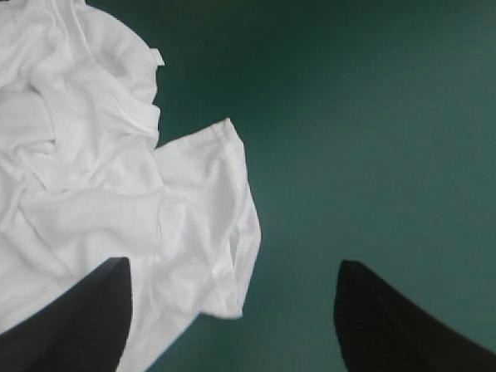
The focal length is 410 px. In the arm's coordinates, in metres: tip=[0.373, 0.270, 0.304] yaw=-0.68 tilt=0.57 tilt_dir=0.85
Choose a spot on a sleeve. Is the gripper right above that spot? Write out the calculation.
Sleeve: pixel (205, 215)
Where the gripper would land: (221, 274)
Error right in the image ≈ -0.015 m
Error up in the image ≈ 0.047 m
Image right, in the arm's axes = (cos(yaw), sin(yaw)) = (cos(-0.68), sin(-0.68)) = (0.778, -0.629)
Image up, in the arm's axes = (-sin(yaw), cos(yaw)) = (0.629, 0.778)
Move = error right × image right + error up × image up = -0.015 × (0.778, -0.629) + 0.047 × (0.629, 0.778) = (0.018, 0.046) m
Target = tip + move = (0.373, 0.270) + (0.018, 0.046) = (0.391, 0.316) m
Length of the move = √(0.018² + 0.046²) = 0.049 m
Lined up (within 0.02 m)? 0.049 ≥ 0.02, so no
